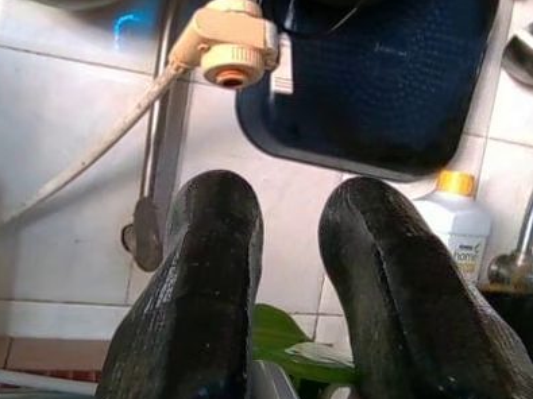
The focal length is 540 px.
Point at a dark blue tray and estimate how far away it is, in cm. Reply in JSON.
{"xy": [379, 101], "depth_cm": 56.7}
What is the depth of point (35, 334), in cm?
52.1
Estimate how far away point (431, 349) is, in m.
0.060
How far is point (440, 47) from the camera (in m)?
0.573
